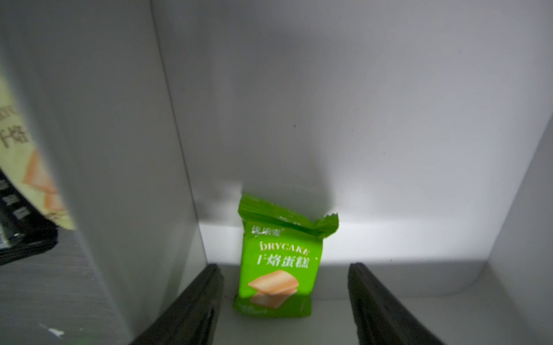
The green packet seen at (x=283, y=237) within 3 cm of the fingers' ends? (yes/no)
yes

